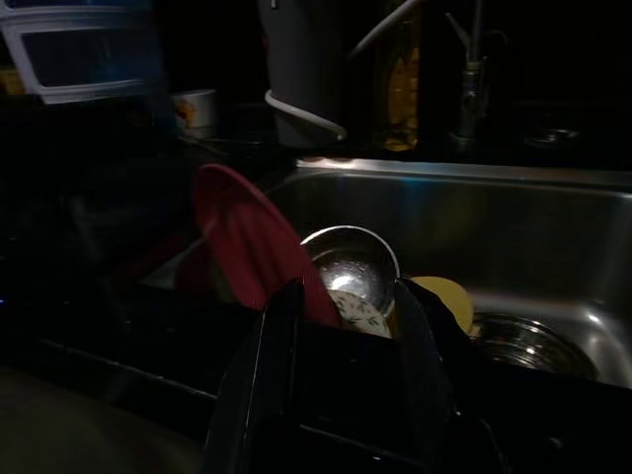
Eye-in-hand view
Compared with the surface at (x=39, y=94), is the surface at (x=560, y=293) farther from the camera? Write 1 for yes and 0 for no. 0
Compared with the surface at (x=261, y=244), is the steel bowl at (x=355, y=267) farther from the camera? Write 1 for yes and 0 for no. 1
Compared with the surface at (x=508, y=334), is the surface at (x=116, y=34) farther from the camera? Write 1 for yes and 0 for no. 1
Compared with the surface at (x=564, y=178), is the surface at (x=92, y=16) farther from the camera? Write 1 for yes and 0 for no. 1
